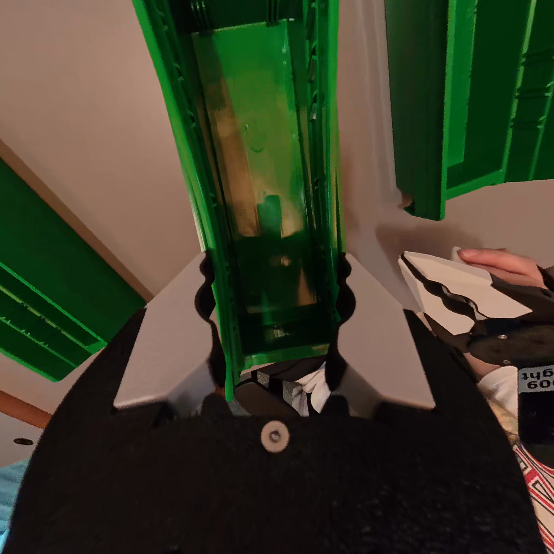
Depth reading at the top bin at (260, 135)?
17.7 cm
Let me know the depth of pixel (491, 43).
20.9 cm
What depth does the camera see pixel (262, 12) at?
15.3 cm
